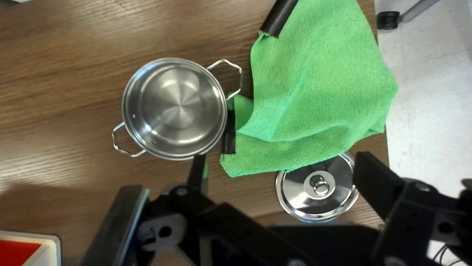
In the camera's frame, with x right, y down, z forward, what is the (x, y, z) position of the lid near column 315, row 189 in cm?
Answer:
(9.2, 6.6, 31.9)
